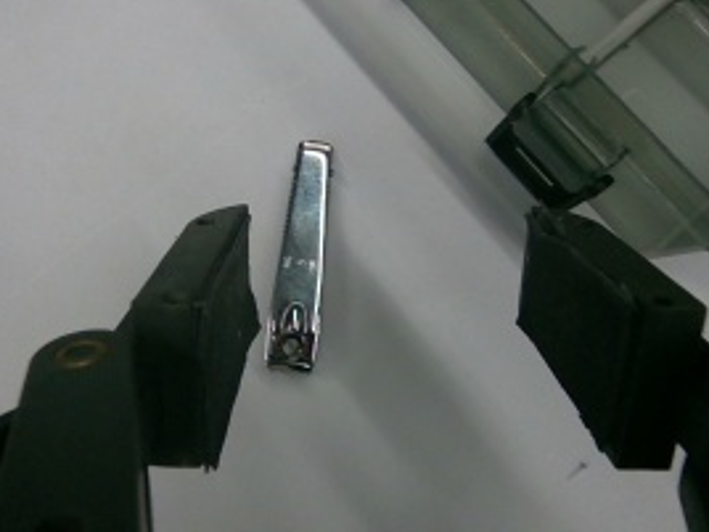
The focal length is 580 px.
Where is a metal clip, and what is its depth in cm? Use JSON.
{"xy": [297, 289], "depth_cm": 13.7}
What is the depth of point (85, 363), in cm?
6.4
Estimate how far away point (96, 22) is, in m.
0.156
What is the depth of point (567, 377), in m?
0.087
